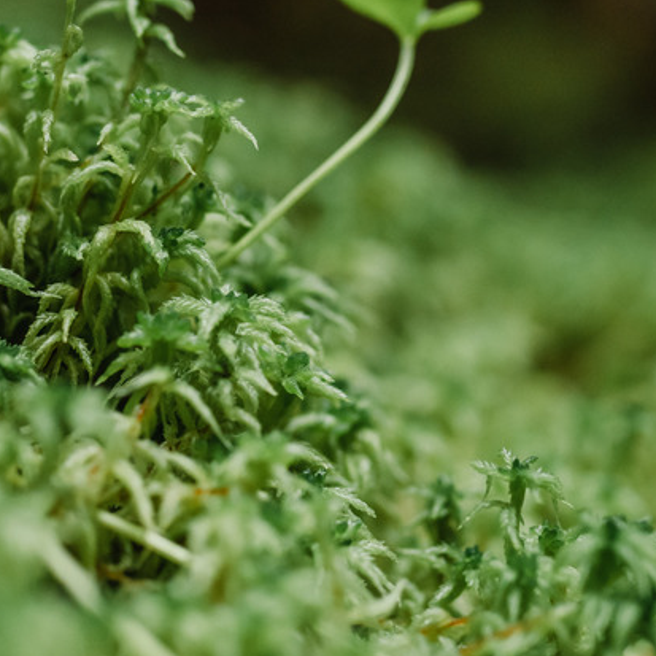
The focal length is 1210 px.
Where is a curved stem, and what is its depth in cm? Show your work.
Location: (340, 153)
Edges: (229, 261), (415, 35)
Size in the image = √((415 - 229)² + (261 - 35)²) = 293 px
True size ≈ 3.6 cm
Distance = focal length · true size / size in the image = 1210 · 3.6 / 293 = 14.9 cm
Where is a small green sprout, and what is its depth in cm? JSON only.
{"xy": [407, 27], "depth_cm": 14.9}
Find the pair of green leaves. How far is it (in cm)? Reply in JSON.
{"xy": [399, 2], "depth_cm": 14.6}
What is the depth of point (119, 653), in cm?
10.8
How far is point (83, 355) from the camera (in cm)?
13.8
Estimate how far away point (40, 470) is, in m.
0.120
